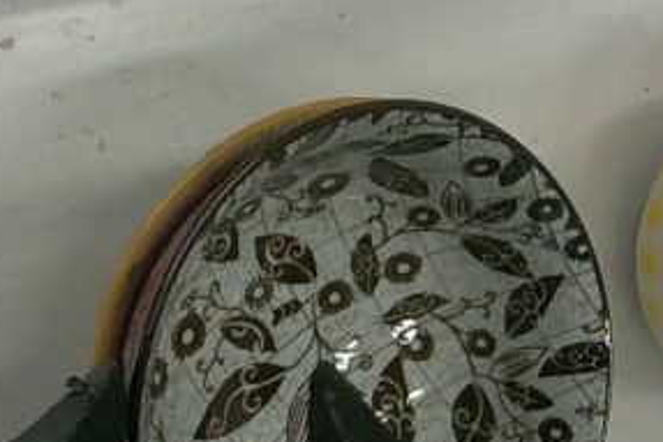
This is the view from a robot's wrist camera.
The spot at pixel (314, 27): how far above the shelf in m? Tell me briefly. Its height is 0.000 m.
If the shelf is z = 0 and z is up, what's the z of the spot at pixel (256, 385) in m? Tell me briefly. It's 0.025 m up.
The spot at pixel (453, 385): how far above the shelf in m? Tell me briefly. It's 0.034 m up.
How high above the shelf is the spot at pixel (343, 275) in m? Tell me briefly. Its height is 0.026 m.
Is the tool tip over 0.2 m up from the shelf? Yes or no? No
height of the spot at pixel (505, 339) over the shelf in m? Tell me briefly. Its height is 0.045 m.
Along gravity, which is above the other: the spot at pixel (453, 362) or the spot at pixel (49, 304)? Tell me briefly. The spot at pixel (453, 362) is higher.
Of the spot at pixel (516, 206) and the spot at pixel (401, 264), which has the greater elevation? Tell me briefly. It's the spot at pixel (516, 206).
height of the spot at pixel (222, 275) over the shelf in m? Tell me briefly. Its height is 0.030 m.
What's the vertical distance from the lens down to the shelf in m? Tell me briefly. The camera is at 0.215 m.
